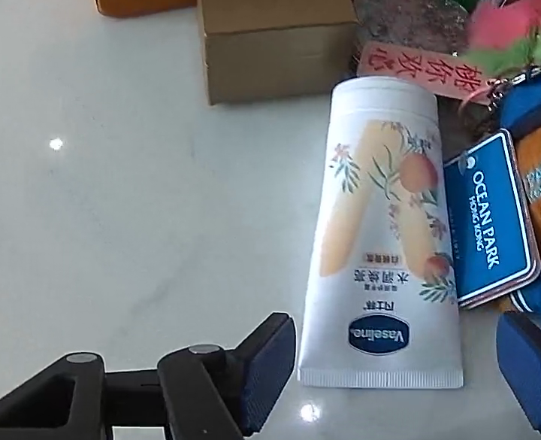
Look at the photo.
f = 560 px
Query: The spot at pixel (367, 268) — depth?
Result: about 7.5 in
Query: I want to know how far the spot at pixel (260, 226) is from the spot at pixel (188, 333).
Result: about 1.9 in
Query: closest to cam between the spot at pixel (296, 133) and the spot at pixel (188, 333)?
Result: the spot at pixel (188, 333)
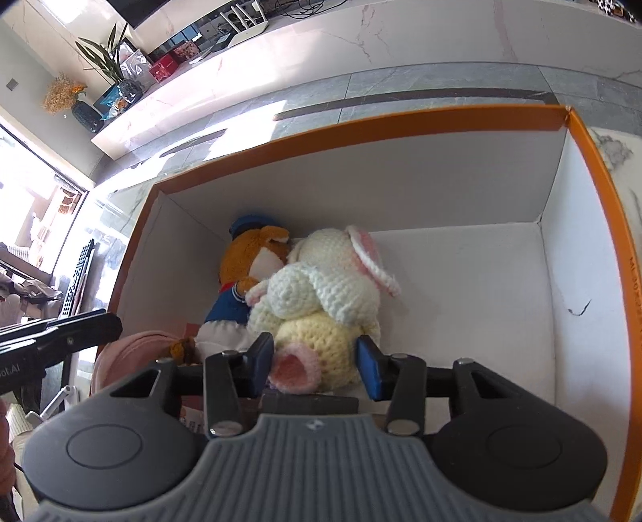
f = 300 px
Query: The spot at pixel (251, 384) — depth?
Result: about 3.8 in
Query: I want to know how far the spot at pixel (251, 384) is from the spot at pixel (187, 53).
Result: about 73.7 in
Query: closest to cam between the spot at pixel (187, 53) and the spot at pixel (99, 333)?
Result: the spot at pixel (99, 333)
